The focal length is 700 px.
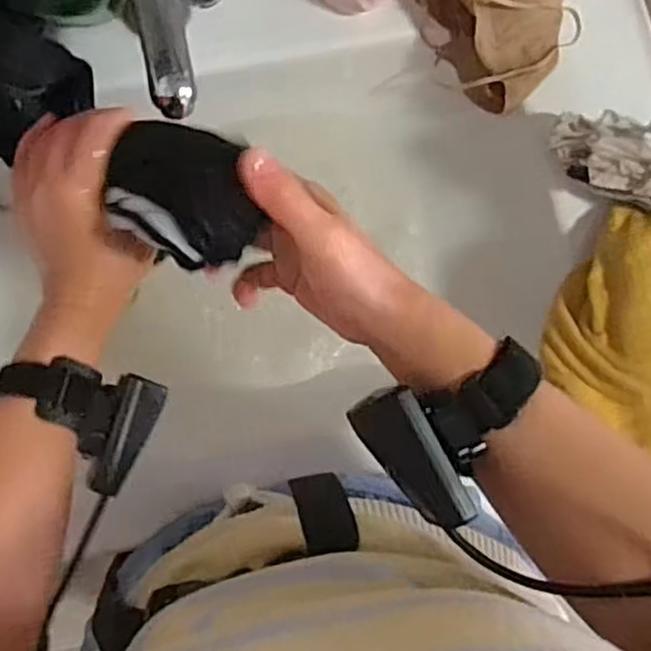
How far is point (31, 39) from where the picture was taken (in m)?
0.477

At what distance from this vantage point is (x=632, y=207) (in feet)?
1.873

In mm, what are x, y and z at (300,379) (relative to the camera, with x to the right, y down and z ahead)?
(-27, 45, 632)

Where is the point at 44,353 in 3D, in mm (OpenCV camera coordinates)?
(-157, 15, 372)

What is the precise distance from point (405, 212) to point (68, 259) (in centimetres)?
36.7

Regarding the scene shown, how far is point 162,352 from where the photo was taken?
24.15 inches

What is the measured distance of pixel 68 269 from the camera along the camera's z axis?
1.239 feet

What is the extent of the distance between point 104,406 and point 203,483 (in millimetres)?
200

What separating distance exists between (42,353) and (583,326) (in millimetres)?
390

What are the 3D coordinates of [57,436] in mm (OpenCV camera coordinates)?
(-148, 59, 371)

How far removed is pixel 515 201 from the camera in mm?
599

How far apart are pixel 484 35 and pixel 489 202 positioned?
13.9 cm

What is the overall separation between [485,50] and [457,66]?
0.152 feet

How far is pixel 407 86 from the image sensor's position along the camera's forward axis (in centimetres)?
61.9

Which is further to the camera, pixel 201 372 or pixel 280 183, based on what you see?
pixel 201 372

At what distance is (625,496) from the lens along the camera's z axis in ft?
1.152

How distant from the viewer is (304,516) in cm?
41.7

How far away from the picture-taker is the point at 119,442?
399 millimetres

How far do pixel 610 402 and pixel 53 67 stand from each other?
48.2cm
